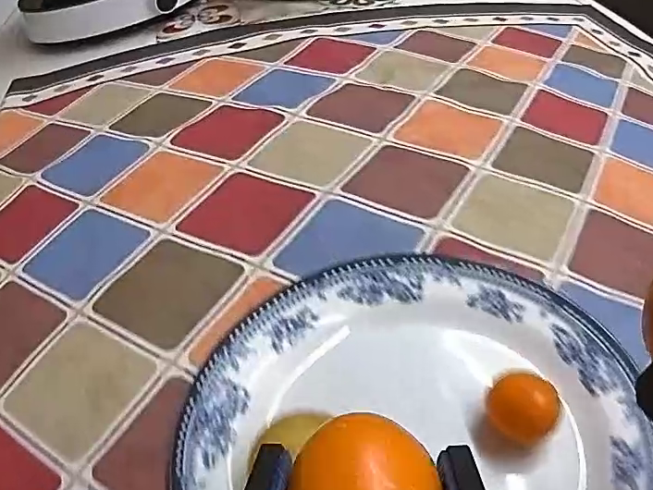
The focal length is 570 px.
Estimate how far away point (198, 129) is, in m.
0.42
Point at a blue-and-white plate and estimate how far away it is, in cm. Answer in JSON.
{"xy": [592, 373], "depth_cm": 26.0}
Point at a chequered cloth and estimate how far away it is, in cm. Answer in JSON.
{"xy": [370, 133], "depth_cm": 41.1}
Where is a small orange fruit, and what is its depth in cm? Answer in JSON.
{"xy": [523, 406], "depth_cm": 23.2}
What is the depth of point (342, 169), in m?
0.38
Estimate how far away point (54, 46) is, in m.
0.57
